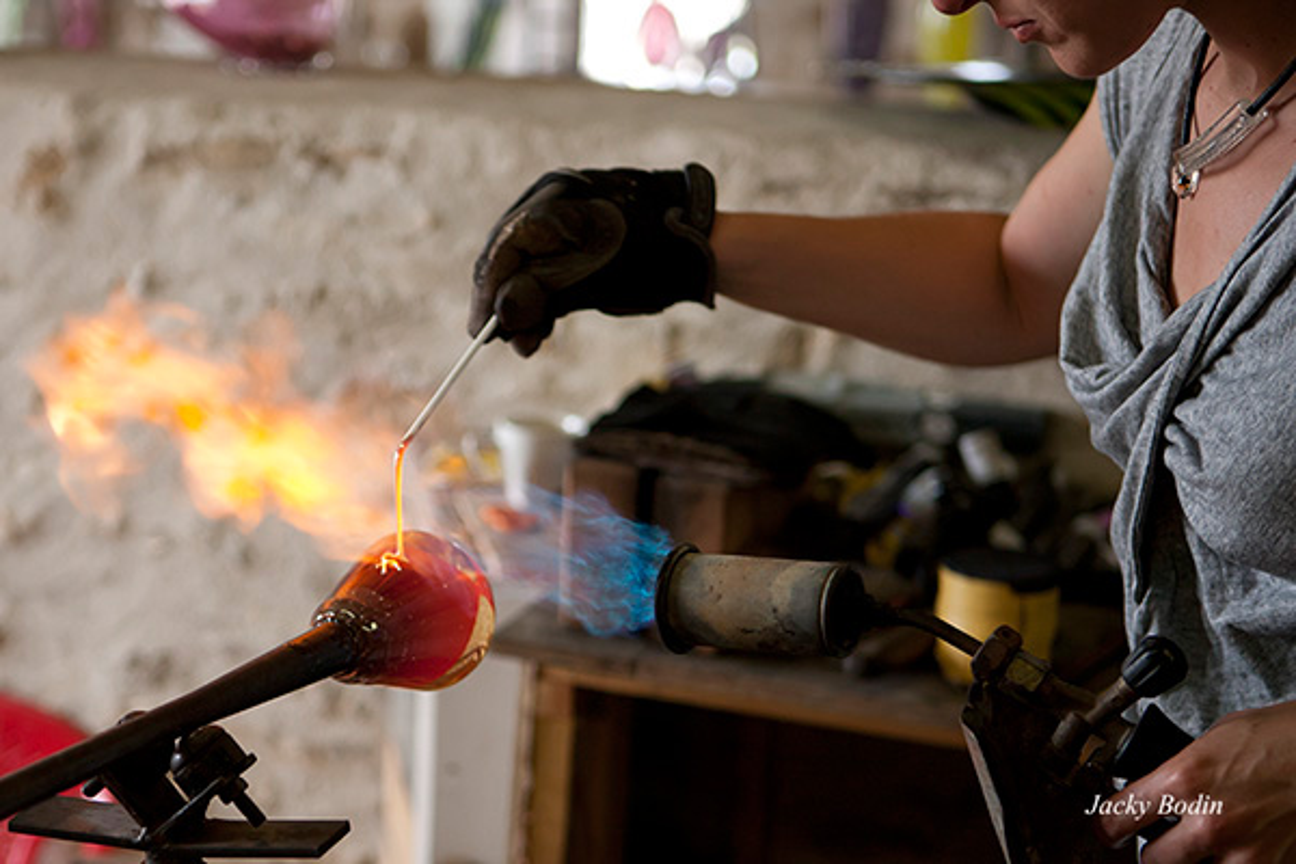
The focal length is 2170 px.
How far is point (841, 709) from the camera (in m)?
1.614
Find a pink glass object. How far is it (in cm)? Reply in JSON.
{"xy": [413, 614], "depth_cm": 116.5}
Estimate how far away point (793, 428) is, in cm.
173.9
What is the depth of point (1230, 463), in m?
1.160
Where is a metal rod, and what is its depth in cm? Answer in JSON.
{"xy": [450, 379], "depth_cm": 122.8}
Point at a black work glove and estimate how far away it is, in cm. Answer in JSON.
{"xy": [597, 249], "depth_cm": 133.7}
